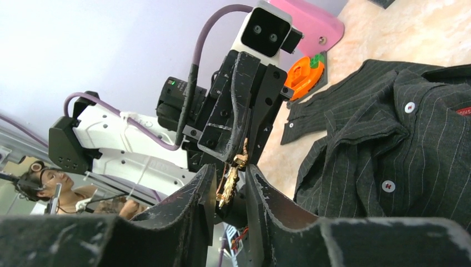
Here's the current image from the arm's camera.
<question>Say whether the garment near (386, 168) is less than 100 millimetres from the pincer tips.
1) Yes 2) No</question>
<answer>2) No</answer>
